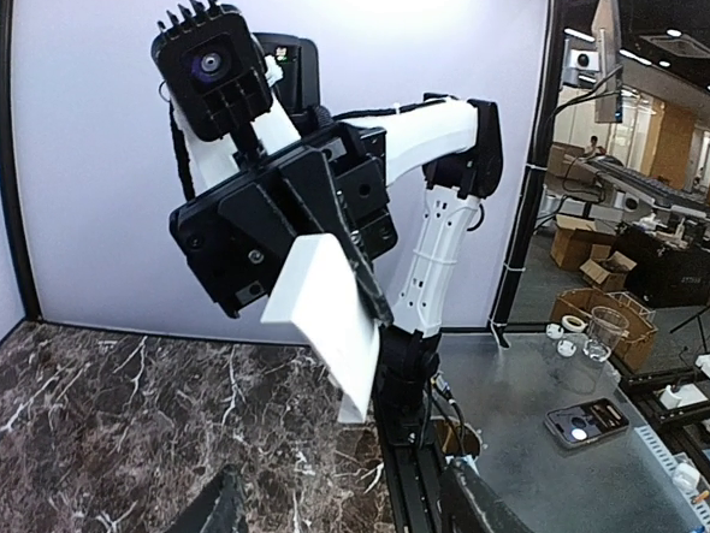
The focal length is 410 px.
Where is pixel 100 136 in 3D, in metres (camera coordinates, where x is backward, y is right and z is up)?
(-0.620, -0.456, 0.235)

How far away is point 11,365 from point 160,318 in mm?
322

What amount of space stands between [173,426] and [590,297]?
216.2 centimetres

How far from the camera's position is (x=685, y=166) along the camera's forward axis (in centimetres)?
373.3

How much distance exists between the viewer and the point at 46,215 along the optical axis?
66.4 centimetres

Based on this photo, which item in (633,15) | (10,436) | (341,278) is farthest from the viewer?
(633,15)

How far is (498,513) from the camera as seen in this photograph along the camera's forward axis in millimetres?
66

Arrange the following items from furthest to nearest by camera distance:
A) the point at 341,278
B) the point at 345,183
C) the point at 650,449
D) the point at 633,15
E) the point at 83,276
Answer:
the point at 633,15 > the point at 83,276 > the point at 650,449 > the point at 345,183 > the point at 341,278

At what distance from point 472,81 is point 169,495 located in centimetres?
76.0

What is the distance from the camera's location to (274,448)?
516 mm

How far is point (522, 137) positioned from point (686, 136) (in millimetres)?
4788

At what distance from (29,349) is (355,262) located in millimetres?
771

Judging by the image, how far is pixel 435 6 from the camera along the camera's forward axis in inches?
22.69

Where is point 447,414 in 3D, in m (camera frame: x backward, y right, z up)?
(-0.602, 0.144, -0.228)

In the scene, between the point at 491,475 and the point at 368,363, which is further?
the point at 491,475

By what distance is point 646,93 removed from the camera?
11.512 feet

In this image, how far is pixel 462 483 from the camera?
0.255 ft

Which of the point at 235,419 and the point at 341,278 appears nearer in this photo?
the point at 341,278

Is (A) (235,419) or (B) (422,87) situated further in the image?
(B) (422,87)

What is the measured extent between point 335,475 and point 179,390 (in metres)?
0.28

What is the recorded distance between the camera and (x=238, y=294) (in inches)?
7.87

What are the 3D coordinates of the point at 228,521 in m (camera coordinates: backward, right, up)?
(-0.065, -0.023, -0.048)

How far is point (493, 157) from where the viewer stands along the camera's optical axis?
0.47 m
